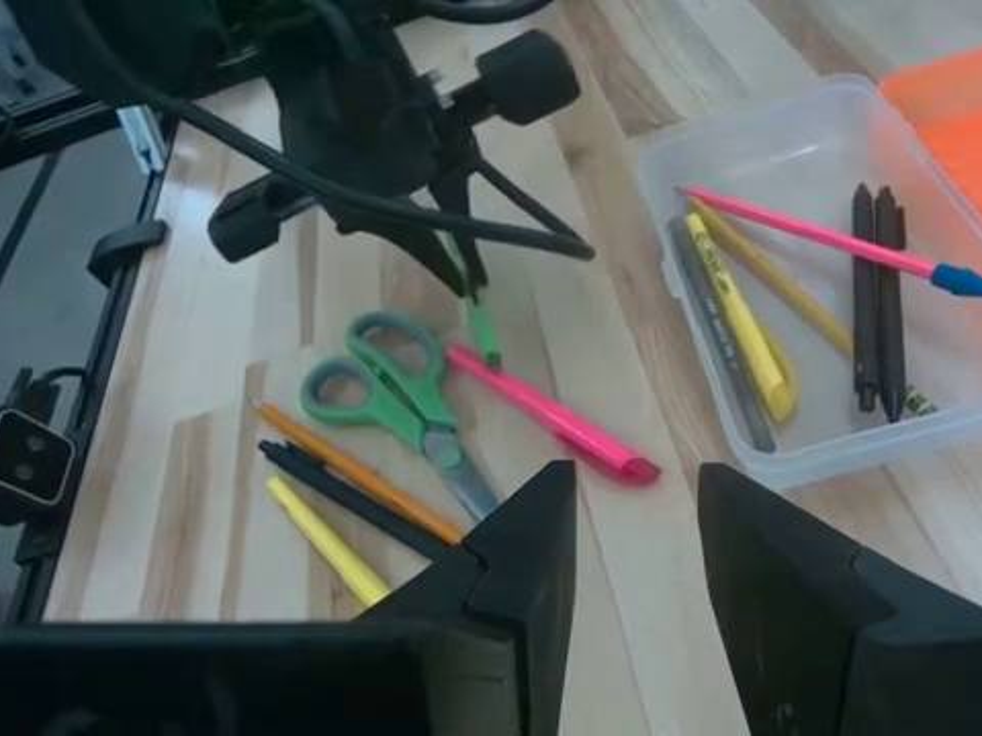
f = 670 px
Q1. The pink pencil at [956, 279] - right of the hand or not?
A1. Yes.

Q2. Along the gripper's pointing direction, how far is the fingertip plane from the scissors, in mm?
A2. About 217 millimeters.

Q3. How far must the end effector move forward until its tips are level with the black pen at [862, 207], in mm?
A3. About 251 millimeters.

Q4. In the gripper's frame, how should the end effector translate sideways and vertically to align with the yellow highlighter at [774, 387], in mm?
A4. Right: 75 millimeters; down: 50 millimeters.

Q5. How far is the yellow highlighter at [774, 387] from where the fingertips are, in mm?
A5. About 194 millimeters.

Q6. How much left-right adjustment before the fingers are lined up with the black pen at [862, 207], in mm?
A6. Right: 135 millimeters.

